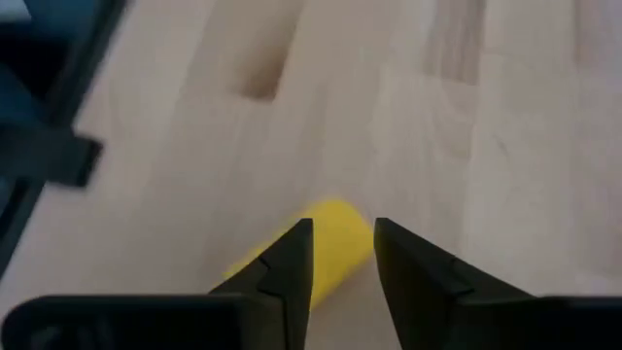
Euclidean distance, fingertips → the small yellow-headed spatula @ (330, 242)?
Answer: 23 millimetres
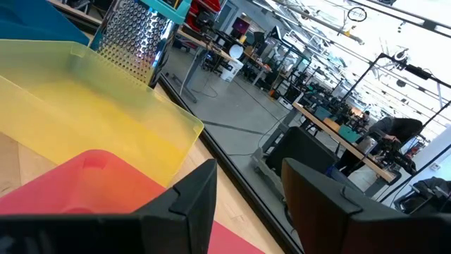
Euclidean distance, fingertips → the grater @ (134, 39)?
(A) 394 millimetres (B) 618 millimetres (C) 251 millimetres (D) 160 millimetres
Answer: (A)
